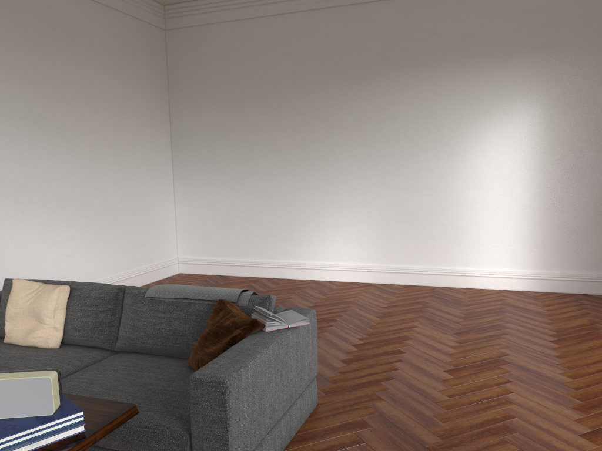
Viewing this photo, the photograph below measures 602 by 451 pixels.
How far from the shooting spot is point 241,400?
2393 millimetres

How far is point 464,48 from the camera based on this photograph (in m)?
6.33

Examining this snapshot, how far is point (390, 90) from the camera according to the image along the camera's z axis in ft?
22.0

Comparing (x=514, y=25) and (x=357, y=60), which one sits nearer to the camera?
(x=514, y=25)

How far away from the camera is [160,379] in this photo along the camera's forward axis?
9.62 ft

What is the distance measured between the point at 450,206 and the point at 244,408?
4.87m

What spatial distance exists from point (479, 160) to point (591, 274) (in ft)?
6.18

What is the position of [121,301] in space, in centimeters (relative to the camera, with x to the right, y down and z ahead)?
(-124, 45, 359)

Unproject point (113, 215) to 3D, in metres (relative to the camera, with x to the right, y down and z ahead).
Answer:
(-2.42, -0.27, 6.74)

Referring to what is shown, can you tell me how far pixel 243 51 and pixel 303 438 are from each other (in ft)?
19.0

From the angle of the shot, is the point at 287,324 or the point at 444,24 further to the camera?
the point at 444,24

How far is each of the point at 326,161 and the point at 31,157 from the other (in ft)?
11.7

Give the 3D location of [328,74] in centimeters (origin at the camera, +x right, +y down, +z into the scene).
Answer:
(36, -216, 695)

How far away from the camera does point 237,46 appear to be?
24.1ft

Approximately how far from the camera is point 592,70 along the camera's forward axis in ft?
19.4

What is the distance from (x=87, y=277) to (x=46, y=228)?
866 millimetres

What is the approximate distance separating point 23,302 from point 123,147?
367 centimetres

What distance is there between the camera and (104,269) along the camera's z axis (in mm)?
6606

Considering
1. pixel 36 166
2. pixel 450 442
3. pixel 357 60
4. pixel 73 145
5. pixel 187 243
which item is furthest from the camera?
pixel 187 243

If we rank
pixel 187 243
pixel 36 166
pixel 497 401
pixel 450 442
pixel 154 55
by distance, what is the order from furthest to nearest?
1. pixel 187 243
2. pixel 154 55
3. pixel 36 166
4. pixel 497 401
5. pixel 450 442

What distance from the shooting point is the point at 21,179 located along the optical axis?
17.8ft

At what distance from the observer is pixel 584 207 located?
610 centimetres

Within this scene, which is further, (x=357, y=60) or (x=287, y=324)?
(x=357, y=60)
